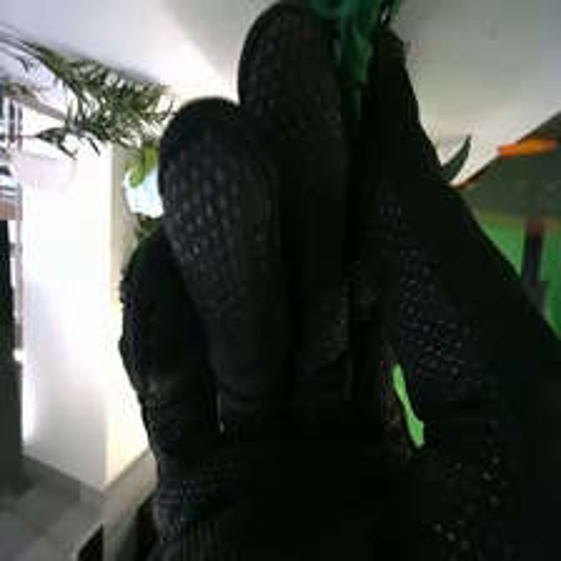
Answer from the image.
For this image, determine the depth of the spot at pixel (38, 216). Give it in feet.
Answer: 9.5
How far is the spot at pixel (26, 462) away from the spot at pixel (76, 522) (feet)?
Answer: 2.9
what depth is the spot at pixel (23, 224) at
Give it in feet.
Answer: 9.7
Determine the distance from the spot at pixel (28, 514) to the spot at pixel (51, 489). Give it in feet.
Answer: 0.7
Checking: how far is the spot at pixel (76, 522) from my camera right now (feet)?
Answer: 8.9
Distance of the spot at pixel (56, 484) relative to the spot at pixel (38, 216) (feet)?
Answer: 5.2
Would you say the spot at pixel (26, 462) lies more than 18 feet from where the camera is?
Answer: No
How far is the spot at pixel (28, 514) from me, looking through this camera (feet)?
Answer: 8.9
